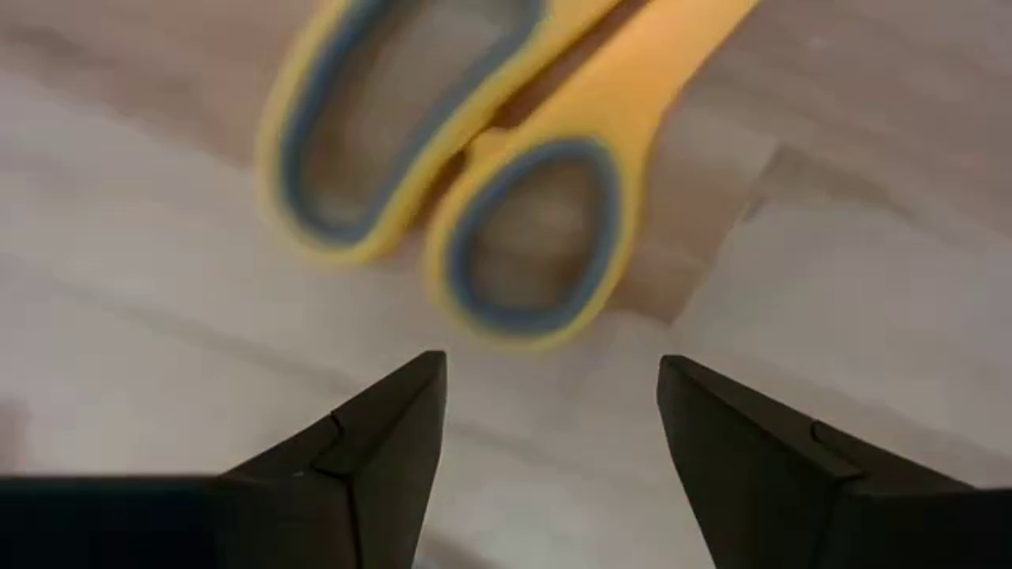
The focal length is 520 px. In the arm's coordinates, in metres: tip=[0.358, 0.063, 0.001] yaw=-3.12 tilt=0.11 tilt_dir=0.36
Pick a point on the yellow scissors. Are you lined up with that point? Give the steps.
Yellow scissors: at (595, 120)
Going straight down, the gripper lands at: (557, 349)
Gap right in the picture ≈ 0.005 m
Gap up in the picture ≈ 0.051 m
Picture right, in the arm's axes = (cos(yaw), sin(yaw)) = (cos(-3.12), sin(-3.12)) = (-1.000, -0.022)
Picture up, in the arm's axes = (-sin(yaw), cos(yaw)) = (0.022, -1.000)
Move = gap right × picture right + gap up × picture up = 0.005 × (-1.000, -0.022) + 0.051 × (0.022, -1.000) = (-0.004, -0.051) m
New position = tip + move = (0.358, 0.063) + (-0.004, -0.051) = (0.354, 0.012) m
Distance to move = √((-0.004)² + (-0.051)²) = 0.051 m
Lined up (within 0.02 m)? 0.051 ≥ 0.02, so no
